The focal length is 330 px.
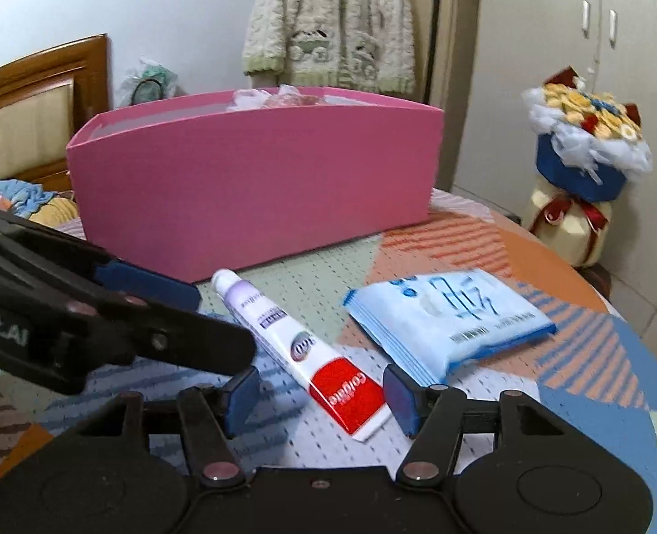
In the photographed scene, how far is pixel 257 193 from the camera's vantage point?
210 millimetres

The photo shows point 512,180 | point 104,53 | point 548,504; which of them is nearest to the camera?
point 548,504

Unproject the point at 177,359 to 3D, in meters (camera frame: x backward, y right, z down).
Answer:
(-0.098, -0.049, 0.029)

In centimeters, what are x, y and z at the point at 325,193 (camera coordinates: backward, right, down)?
(-24.0, -0.2, -5.3)

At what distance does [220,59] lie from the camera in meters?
1.28

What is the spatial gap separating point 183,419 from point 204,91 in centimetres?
160.8

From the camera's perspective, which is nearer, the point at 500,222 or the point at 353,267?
the point at 353,267

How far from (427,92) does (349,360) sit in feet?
2.41

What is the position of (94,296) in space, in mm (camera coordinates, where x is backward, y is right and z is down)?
(-73, -61, 6)

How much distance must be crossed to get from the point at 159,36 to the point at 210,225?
4.805 feet

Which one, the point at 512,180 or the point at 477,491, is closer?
the point at 477,491

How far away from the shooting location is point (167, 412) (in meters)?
0.08

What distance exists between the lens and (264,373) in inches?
6.74

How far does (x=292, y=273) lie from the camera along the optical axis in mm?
248

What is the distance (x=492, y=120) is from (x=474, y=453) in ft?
2.99

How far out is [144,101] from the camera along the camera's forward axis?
3.711ft

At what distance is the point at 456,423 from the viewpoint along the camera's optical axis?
0.07 meters

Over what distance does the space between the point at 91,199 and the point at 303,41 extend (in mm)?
935

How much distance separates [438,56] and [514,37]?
34.9 cm

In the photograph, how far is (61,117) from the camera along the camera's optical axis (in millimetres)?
960

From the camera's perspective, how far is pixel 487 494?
0.142 feet

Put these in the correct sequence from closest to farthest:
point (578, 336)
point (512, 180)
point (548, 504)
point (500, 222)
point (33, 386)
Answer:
point (548, 504), point (33, 386), point (578, 336), point (500, 222), point (512, 180)

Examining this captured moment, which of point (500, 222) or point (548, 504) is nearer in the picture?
point (548, 504)
